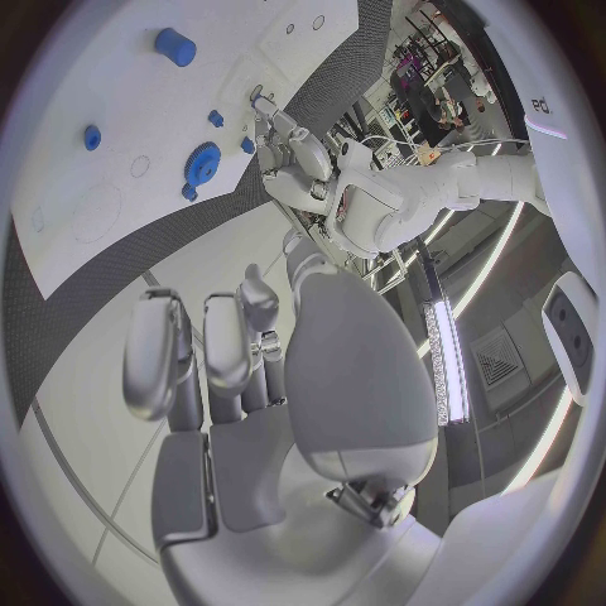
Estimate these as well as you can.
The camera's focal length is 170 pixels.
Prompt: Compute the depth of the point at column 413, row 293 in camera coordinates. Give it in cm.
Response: It's 254.0 cm away.

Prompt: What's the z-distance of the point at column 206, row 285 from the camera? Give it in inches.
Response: Around 42.2 in.

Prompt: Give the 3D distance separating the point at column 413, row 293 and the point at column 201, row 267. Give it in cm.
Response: They're about 305.1 cm apart.

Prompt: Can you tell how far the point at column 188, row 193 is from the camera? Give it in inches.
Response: Close to 8.7 in.

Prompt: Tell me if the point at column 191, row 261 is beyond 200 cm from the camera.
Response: Nope.

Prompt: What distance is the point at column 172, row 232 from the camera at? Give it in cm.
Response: The point at column 172, row 232 sits about 28.6 cm away.

